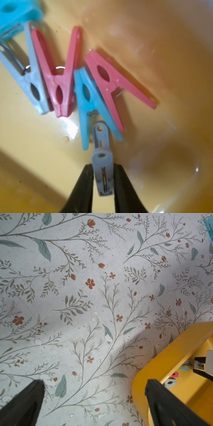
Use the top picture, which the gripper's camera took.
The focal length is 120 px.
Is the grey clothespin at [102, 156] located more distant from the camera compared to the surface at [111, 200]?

no

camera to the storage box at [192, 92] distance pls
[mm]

Looks like 91 mm.

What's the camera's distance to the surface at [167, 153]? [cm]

It's 10.1 cm away.

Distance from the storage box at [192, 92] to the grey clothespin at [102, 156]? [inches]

That's roughly 3.2 in.

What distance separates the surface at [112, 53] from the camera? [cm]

The surface at [112, 53] sits about 8.6 cm away.

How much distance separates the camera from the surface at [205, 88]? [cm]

The surface at [205, 88] sits about 9.0 cm away.

